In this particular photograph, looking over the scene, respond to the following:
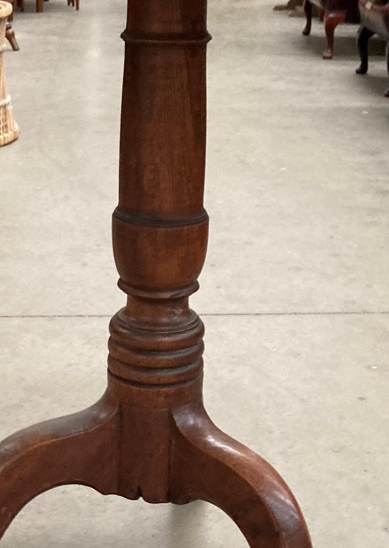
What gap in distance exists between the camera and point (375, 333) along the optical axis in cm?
169

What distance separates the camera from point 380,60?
4886 mm

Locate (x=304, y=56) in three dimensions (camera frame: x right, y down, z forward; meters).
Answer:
(0.52, -1.03, 4.84)

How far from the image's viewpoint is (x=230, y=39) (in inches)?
207

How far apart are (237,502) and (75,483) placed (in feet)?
0.56

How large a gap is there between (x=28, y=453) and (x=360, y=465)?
1.77ft

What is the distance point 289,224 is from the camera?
2.30m

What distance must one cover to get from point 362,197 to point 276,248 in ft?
1.65

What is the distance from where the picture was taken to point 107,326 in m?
1.52

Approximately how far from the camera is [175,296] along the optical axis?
35.6 inches

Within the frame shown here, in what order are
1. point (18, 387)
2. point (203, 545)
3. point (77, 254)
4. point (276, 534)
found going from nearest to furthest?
point (276, 534)
point (203, 545)
point (18, 387)
point (77, 254)

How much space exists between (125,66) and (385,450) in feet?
2.23

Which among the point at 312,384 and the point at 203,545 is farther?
the point at 312,384

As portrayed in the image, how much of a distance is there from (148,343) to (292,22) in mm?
5493

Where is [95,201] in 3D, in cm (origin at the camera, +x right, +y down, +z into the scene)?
(-24, -18, 242)

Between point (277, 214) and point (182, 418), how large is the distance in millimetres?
1494

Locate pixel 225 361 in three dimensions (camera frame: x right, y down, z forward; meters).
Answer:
(0.05, 0.14, 1.57)

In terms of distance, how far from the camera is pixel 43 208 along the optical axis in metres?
2.32

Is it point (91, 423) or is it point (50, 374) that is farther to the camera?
point (50, 374)

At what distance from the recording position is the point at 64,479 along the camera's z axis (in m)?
0.92

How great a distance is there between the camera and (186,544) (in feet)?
3.67

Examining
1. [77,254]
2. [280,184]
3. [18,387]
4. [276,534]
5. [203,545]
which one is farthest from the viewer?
[280,184]
